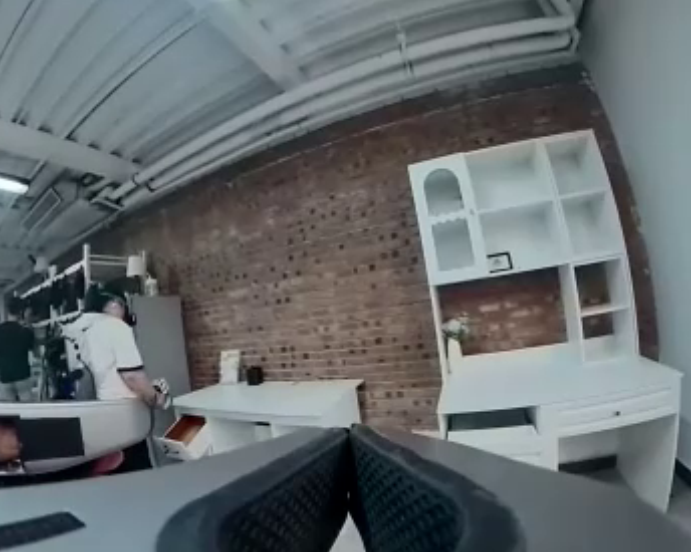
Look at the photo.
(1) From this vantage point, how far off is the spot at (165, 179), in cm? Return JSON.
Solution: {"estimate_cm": 230.5}
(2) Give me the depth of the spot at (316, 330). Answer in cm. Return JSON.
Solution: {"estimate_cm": 201.5}
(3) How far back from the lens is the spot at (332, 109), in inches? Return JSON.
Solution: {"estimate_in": 73.1}
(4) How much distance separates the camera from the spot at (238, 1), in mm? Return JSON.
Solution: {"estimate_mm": 1227}
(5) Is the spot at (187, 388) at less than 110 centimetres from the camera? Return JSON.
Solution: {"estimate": false}
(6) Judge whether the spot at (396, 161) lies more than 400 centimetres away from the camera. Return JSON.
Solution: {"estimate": false}
